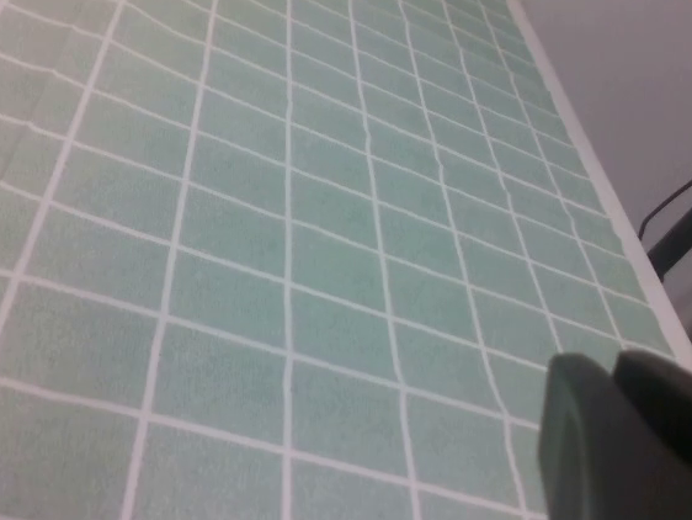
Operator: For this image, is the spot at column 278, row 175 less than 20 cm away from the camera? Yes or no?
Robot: No
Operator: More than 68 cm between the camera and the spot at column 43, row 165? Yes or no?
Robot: No
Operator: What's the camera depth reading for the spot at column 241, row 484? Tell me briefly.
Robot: Roughly 23.7 cm.
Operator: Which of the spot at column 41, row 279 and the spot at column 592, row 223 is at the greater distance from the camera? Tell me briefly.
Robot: I'd go with the spot at column 592, row 223.
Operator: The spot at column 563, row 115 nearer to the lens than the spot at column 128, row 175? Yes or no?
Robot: No
